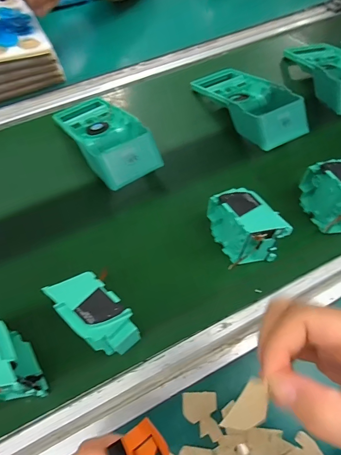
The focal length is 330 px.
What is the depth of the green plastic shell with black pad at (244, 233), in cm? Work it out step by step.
Endpoints: (210, 228), (293, 228)
Actual size ≈ 9.0 cm
Size in pixels = 293 - 210 = 83 px
Distance = focal length · actual size / size in pixels = 330 · 9.0 / 83 = 35.8 cm
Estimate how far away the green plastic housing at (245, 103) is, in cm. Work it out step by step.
Endpoints: (209, 74), (301, 136)
Actual size ≈ 16.3 cm
Size in pixels = √((301 - 209)² + (136 - 74)²) = 111 px
Distance = focal length · actual size / size in pixels = 330 · 16.3 / 111 = 48.5 cm
